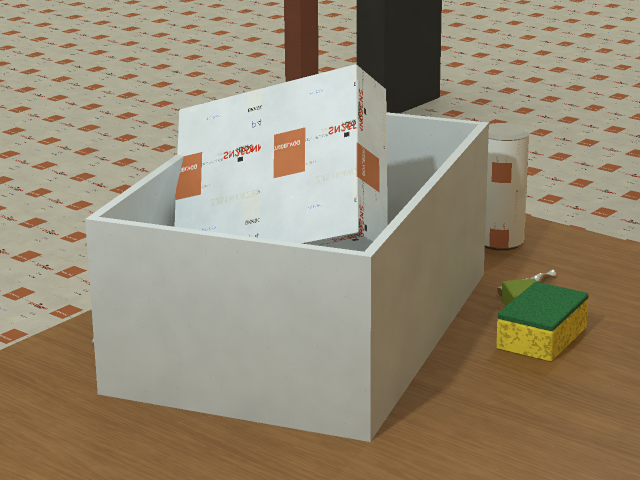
| direct distance the box at (289, 162)–the can at (506, 186) | 0.34 m |
| depth of the sponge at (542, 321) | 1.41 m |
| measured depth of the can at (506, 186) | 1.64 m |
| the box at (289, 162) depth estimate | 1.39 m |
| pixel (278, 283) observed depth | 1.25 m |
| camera range to pixel (436, 333) | 1.45 m |
| pixel (206, 277) depth from viewpoint | 1.28 m |
| pixel (436, 333) to pixel (362, 320) straight line | 0.22 m |
